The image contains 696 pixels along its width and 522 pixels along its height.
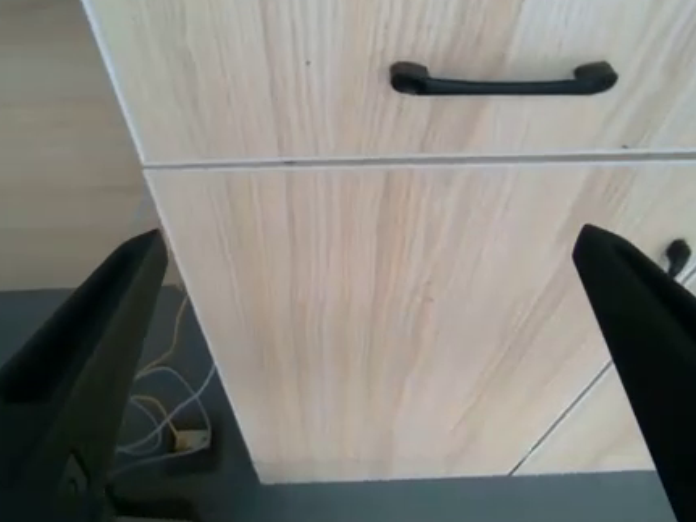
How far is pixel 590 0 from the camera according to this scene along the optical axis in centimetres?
30.9

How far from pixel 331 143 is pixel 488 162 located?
12.4 cm

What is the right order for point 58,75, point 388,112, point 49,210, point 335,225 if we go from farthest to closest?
point 49,210 > point 58,75 > point 335,225 > point 388,112

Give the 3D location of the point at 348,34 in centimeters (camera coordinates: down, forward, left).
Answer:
(-12.8, 30.4, 0.1)

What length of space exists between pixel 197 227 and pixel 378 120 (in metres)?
0.172

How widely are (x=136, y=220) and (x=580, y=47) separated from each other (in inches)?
35.51

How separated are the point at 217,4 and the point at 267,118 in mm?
83

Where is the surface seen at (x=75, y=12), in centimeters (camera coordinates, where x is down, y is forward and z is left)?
(-33.7, 71.1, 37.0)

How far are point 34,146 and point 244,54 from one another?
73.6 centimetres

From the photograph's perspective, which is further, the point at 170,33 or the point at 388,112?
the point at 388,112

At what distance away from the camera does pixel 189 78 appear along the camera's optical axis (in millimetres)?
313

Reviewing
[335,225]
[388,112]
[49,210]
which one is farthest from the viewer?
[49,210]

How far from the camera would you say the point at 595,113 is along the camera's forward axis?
382mm

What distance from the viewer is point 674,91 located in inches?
14.78

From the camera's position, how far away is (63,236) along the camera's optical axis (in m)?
1.051

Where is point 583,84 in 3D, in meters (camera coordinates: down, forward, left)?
(-0.110, 0.337, -0.147)

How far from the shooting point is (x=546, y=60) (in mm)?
338

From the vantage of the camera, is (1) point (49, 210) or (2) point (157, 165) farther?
(1) point (49, 210)

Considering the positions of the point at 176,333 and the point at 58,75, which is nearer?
the point at 58,75

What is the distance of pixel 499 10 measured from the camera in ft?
0.999

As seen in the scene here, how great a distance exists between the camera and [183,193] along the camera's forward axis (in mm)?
397

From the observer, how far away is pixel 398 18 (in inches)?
11.82

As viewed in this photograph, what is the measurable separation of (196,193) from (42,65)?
54.6 centimetres
